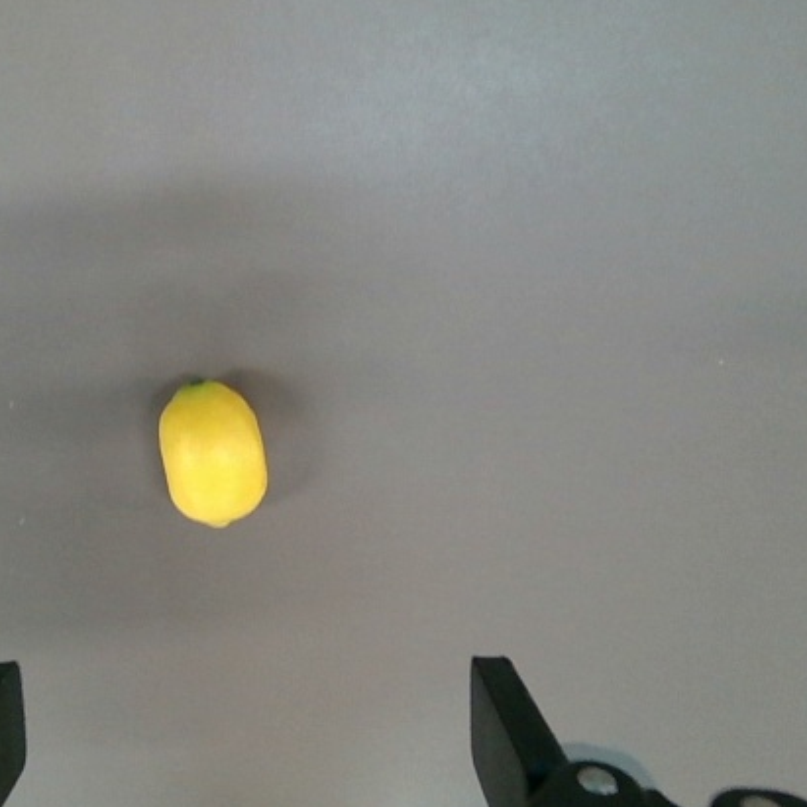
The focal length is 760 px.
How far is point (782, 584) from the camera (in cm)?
52.1
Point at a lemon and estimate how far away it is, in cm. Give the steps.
Location: (207, 430)
Edges: (198, 381), (227, 525)
Size in pixels = sqrt((227 - 198)^2 + (525 - 381)^2) = 147 px
Actual size ≈ 8.9 cm
Depth = focal length * actual size / size in pixels = 760 * 8.9 / 147 = 46.0 cm
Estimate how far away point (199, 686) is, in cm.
55.2
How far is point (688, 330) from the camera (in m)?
0.47
